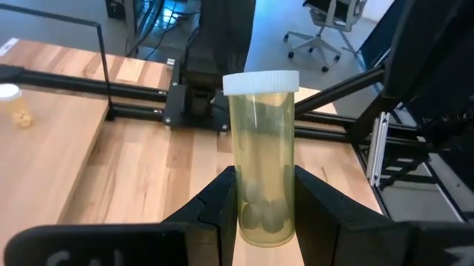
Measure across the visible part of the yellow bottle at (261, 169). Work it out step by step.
Actual span ≈ 6.2 cm
Edges: (261, 71), (261, 247)
Span in pixels = 247 − 71 = 176 px
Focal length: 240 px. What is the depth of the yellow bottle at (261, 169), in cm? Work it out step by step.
Distance = focal length × actual span ÷ span in pixels = 240 × 6.2 ÷ 176 = 8.5 cm
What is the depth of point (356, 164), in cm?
52.4
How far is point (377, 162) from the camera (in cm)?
49.6
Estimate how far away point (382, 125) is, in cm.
49.1
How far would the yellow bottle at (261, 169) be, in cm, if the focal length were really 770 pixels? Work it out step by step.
Distance = focal length × actual span ÷ span in pixels = 770 × 6.2 ÷ 176 = 27.1 cm
